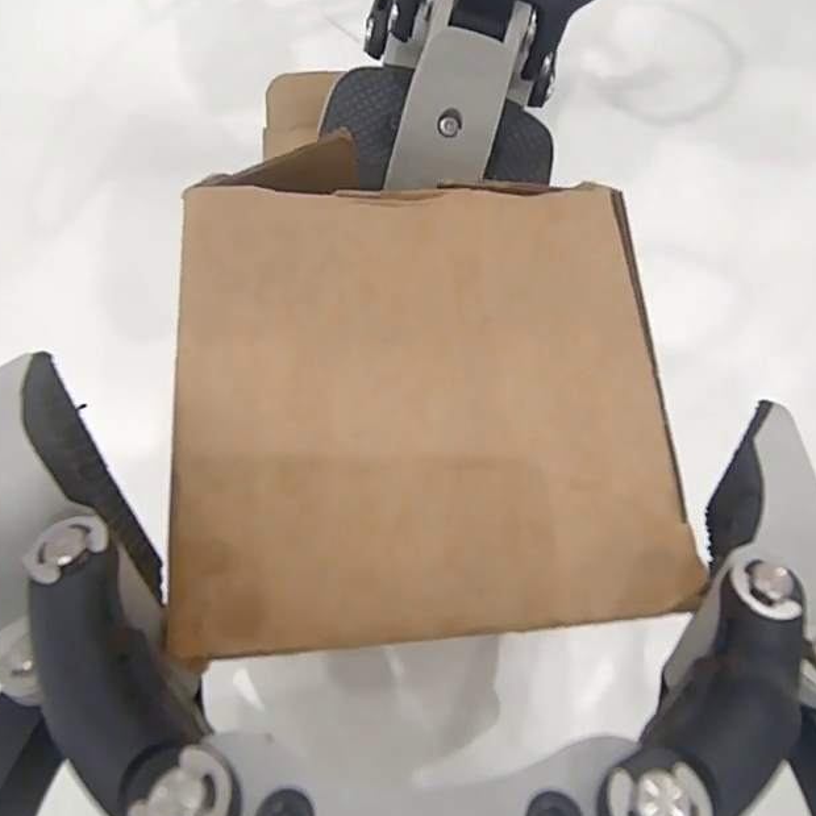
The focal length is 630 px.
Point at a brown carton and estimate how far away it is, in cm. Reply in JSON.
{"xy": [420, 432], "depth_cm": 10.1}
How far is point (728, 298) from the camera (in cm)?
21.3
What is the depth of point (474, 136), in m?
0.129
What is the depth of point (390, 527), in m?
0.096
